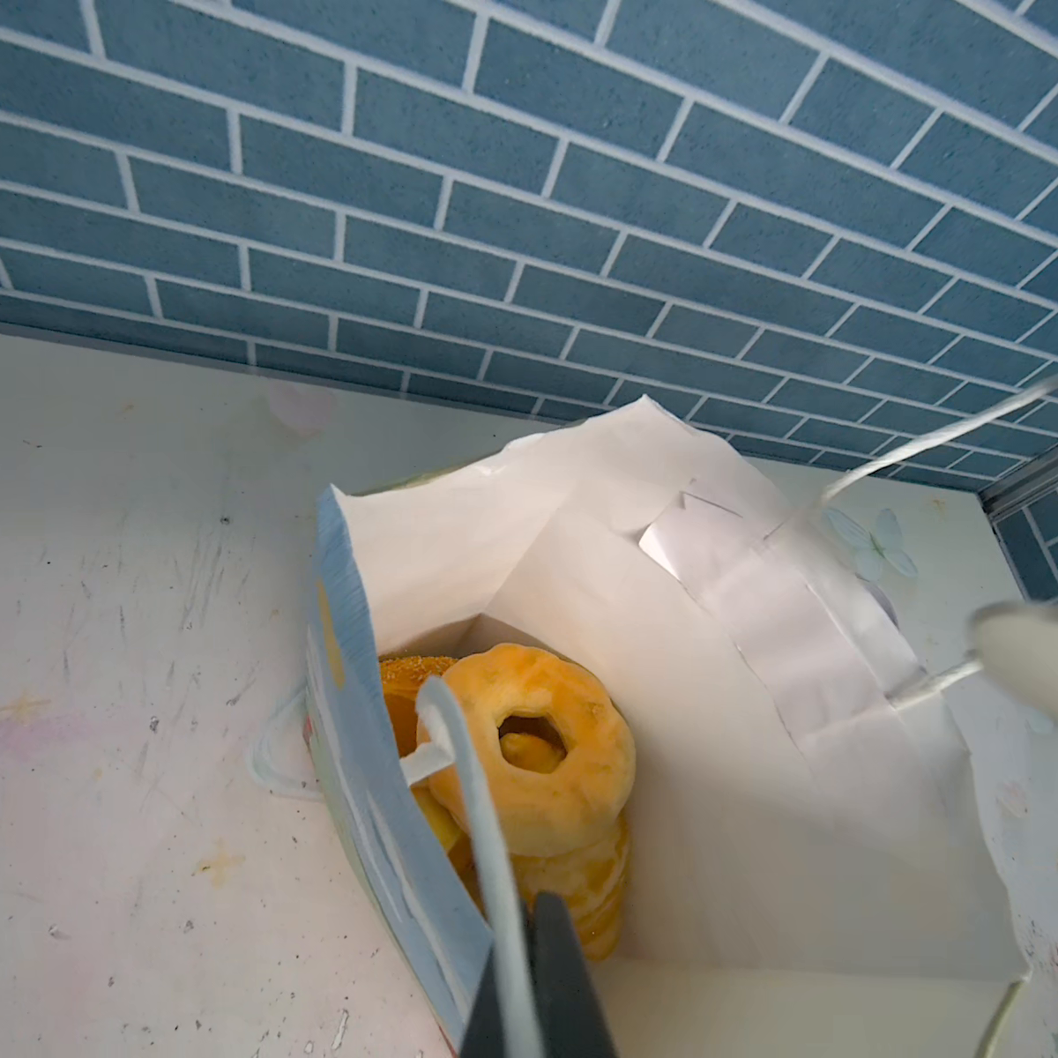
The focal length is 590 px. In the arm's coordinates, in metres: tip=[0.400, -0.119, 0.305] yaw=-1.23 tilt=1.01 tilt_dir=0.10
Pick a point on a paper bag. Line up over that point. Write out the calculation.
Paper bag: at (614, 545)
Where the gripper would land: (338, 930)
Error right in the image: about 0.060 m
Error up in the image: about 0.115 m
Image right, in the arm's axes = (cos(yaw), sin(yaw)) = (cos(-1.23), sin(-1.23)) = (0.334, -0.942)
Image up, in the arm's axes = (-sin(yaw), cos(yaw)) = (0.942, 0.334)
Move = error right * image right + error up * image up = 0.060 * (0.334, -0.942) + 0.115 * (0.942, 0.334) = (0.128, -0.018) m
New position = tip + move = (0.400, -0.119) + (0.128, -0.018) = (0.528, -0.137) m
Length of the move = sqrt(0.128^2 + (-0.018)^2) = 0.129 m
Lined up before moving (within 0.02 m)? 0.129 >= 0.02, so no
